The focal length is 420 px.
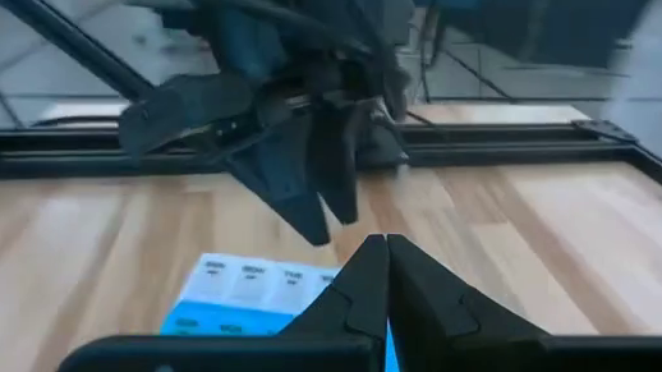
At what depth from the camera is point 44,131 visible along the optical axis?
446 mm

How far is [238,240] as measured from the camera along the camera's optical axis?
0.35 meters

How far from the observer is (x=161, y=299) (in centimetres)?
29.4

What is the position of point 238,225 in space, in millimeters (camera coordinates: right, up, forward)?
(-80, -34, 366)

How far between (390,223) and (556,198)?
19.3 cm

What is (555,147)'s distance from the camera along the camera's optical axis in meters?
0.51

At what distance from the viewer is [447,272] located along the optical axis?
8.1 centimetres

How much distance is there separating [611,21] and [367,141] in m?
3.75

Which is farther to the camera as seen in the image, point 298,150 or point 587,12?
point 587,12

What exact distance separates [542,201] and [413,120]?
19.3cm

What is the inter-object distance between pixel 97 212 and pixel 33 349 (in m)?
0.14

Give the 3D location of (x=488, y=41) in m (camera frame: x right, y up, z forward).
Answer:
(1.339, 1.224, 3.434)

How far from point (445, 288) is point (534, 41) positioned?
3.90m

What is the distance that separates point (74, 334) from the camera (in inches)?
10.52

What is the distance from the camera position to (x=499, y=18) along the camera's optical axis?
331.8 cm

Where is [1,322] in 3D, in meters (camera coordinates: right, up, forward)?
(-0.210, -0.087, 0.272)

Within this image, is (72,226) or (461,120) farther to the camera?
(461,120)

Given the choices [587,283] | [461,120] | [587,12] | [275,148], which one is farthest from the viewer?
[587,12]

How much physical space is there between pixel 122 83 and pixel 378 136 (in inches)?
10.21

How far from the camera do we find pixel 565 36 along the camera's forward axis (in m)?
3.31

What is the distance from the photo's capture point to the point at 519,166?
19.14 inches

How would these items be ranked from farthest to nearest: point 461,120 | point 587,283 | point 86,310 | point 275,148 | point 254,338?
point 461,120, point 587,283, point 86,310, point 275,148, point 254,338

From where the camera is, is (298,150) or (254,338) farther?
(298,150)
